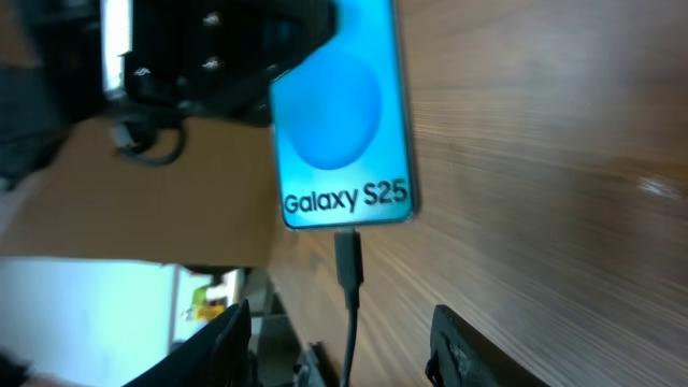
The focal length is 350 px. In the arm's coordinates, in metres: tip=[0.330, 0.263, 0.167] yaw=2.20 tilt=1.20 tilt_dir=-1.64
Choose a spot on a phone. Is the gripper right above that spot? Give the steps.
Phone: at (338, 98)
Going straight down, the gripper lands at: (661, 298)
Gap right in the image: about -0.033 m
Gap up in the image: about 0.084 m
Image right, in the arm's axes = (cos(yaw), sin(yaw)) = (cos(2.20), sin(2.20)) = (-0.589, 0.808)
Image up, in the arm's axes = (-sin(yaw), cos(yaw)) = (-0.808, -0.589)
Move = gap right * image right + gap up * image up = -0.033 * (-0.589, 0.808) + 0.084 * (-0.808, -0.589) = (-0.048, -0.076) m
Target = tip + move = (0.330, 0.263) + (-0.048, -0.076) = (0.282, 0.187) m
Distance to move = sqrt((-0.048)^2 + (-0.076)^2) = 0.090 m
Lined up (within 0.02 m)? 0.090 >= 0.02, so no
